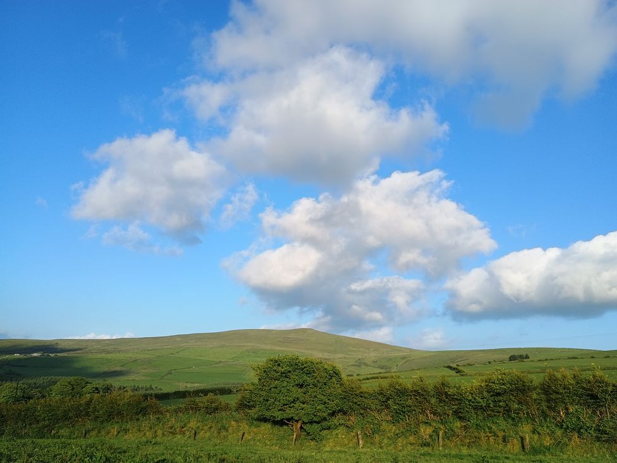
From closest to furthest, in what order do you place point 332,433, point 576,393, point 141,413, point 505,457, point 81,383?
1. point 505,457
2. point 576,393
3. point 332,433
4. point 141,413
5. point 81,383

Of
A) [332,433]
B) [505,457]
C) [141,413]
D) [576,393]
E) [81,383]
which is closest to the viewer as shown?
[505,457]

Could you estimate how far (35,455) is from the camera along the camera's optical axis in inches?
909

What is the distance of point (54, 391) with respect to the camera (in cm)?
7131

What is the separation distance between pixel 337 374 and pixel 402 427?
1030 cm

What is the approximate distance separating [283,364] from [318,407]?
6.38m

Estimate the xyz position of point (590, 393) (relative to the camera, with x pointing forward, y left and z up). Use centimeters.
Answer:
(3425, -2345, -1347)

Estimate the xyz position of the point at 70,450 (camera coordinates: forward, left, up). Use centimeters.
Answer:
(2489, 1437, -1322)

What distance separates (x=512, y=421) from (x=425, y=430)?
7.69 metres

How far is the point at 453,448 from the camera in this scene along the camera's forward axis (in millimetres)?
35312

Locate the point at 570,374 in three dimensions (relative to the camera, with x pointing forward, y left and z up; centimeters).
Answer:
(3656, -2324, -1270)

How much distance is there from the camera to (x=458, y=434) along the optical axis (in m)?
37.4

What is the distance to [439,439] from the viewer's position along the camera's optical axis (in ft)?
120

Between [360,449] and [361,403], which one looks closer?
[360,449]

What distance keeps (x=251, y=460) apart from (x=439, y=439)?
68.0 ft

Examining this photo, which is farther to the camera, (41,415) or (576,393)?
(41,415)

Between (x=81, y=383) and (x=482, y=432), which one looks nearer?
(x=482, y=432)

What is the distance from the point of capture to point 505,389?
125ft

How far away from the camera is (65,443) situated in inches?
1268

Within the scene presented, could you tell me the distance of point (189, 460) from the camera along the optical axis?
22.2m

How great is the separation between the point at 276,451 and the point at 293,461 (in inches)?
432

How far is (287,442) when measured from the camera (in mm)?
44094

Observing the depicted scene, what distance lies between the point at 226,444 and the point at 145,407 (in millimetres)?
18024
